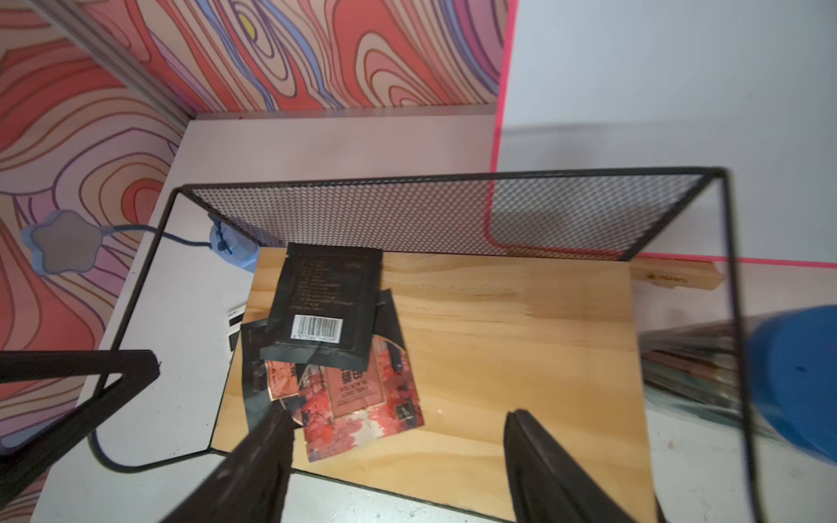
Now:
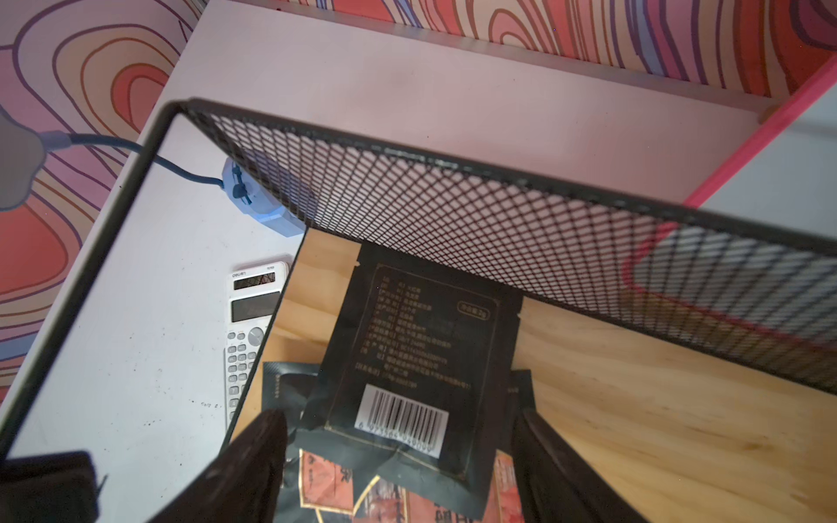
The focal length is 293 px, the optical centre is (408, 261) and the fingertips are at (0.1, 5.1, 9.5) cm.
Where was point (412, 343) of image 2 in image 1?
[320, 289]
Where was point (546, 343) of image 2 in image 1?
[397, 273]
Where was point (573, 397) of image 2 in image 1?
[414, 297]
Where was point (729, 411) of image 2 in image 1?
[492, 281]
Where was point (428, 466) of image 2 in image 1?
[333, 349]
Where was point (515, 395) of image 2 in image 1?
[383, 305]
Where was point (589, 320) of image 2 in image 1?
[418, 255]
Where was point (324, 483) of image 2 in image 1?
[282, 382]
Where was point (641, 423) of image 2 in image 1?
[451, 301]
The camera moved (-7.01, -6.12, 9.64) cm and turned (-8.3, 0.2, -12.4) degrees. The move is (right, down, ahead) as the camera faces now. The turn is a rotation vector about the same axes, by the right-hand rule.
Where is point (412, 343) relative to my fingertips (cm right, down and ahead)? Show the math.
Match in image 1: (320, 289)
Lens distortion: small
With the camera's turn undone = (320, 289) rotated by (8.3, -0.2, 12.4) degrees = (319, 227)
Disparity in y = 227 − 343 = -116 px
Pixels from centre = 227 − 261 = -34 px
Depth = (focal length × move down − pixels from centre × move ahead) ÷ disparity = (293 × (-6.12) − (-34) × 9.64) ÷ (-116) = (-1793.16 − (-327.76)) ÷ (-116) = -1465.4 ÷ (-116) = 12.6 cm
Right of the camera ≈ 0.2 cm
Down from the camera ≈ 3.3 cm
Offset = (right, down, depth) − fingertips = (0.2, 3.3, 12.6) − (0.1, 5.1, 9.5) = (0.1, -1.8, 3.1) cm
If I closed now, would that point be between the fingertips? no
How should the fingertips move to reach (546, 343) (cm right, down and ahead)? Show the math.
Match in image 1: (397, 273)
Lens distortion: small
With the camera's turn undone = (397, 273) rotated by (8.3, -0.2, 12.4) degrees = (398, 228)
Disparity in x = 398 − 546 = -148 px
Pixels from centre = 398 − 408 = -10 px
Depth = (focal length × move right − pixels from centre × move ahead) ÷ disparity = (293 × (-7.01) − (-10) × 9.64) ÷ (-148) = (-2053.93 − (-96.4)) ÷ (-148) = -1957.53 ÷ (-148) = 13.2 cm
Right of the camera ≈ 6.2 cm
Down from the camera ≈ 3.4 cm
Offset = (right, down, depth) − fingertips = (6.2, 3.4, 13.2) − (0.1, 5.1, 9.5) = (6.1, -1.7, 3.7) cm
If I closed now, would that point be between the fingertips? no
